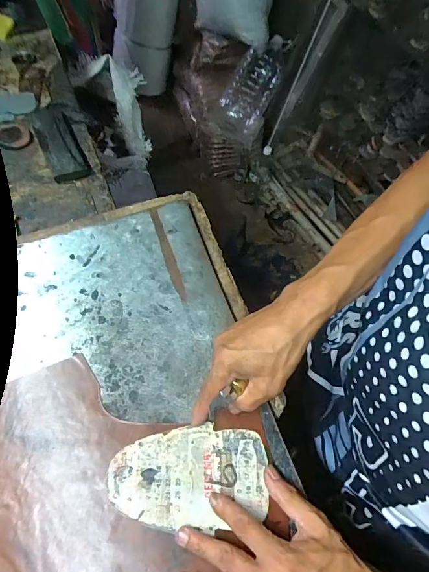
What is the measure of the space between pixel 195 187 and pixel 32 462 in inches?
56.99

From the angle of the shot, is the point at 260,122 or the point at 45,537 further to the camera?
the point at 260,122

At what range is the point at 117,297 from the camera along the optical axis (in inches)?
17.13

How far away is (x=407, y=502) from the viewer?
11.12 inches

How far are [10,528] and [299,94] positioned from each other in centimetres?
169.9

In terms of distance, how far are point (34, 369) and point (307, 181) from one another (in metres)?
1.53

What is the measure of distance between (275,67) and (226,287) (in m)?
1.43

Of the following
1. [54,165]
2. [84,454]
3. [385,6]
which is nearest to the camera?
[84,454]

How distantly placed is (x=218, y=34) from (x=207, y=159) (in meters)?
0.52

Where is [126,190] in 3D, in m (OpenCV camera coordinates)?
(-0.268, -0.289, 1.098)

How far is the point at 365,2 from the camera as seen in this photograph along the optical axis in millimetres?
1178

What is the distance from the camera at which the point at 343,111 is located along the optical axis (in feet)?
5.17

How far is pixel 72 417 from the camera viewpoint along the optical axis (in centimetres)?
37.3

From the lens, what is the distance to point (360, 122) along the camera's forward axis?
5.191 feet

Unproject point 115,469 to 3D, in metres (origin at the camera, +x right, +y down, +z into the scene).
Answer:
(-0.097, 0.179, 0.352)

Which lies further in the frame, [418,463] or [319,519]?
[319,519]

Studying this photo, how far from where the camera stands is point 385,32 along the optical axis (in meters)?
1.28

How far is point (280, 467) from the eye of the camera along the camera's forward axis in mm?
361

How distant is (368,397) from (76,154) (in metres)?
0.53

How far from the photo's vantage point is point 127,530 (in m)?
0.33

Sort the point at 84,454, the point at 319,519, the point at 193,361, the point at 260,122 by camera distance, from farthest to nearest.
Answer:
the point at 260,122 > the point at 193,361 > the point at 84,454 > the point at 319,519

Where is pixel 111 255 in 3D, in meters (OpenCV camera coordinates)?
(-0.131, -0.038, 0.458)

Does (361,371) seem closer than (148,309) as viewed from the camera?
Yes
